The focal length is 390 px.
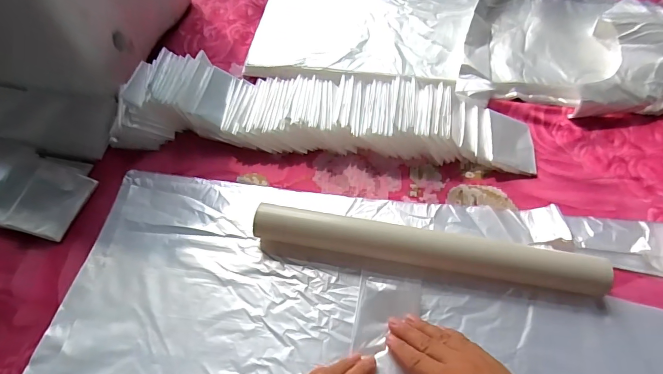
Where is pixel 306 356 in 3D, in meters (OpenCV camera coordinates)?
(-0.023, 0.161, 0.363)

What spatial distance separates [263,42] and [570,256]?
0.493 meters

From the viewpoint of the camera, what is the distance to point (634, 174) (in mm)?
466

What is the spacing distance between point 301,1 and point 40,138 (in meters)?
0.433

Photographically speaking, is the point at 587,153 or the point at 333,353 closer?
the point at 333,353

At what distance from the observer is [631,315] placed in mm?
368

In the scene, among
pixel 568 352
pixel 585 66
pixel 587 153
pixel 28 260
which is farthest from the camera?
pixel 585 66

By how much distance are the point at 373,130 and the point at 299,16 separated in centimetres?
28.7

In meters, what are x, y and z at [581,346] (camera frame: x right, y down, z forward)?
(0.236, 0.151, 0.360)

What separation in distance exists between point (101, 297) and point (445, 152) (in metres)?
0.415

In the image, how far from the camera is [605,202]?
44.8 cm

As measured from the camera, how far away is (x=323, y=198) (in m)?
0.462

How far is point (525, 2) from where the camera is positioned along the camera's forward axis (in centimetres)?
62.4

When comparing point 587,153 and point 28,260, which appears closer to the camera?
point 28,260

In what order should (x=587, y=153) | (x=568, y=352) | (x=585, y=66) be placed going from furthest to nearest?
1. (x=585, y=66)
2. (x=587, y=153)
3. (x=568, y=352)

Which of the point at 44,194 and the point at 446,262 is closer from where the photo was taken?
the point at 446,262

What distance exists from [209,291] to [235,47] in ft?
1.255

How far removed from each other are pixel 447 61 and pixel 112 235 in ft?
1.614

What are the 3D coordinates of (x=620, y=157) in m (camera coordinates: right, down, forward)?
(0.362, -0.037, 0.481)

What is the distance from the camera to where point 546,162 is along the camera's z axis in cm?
48.1

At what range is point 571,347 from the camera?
361 millimetres

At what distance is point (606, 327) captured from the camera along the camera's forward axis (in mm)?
367

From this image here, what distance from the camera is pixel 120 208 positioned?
1.494 feet
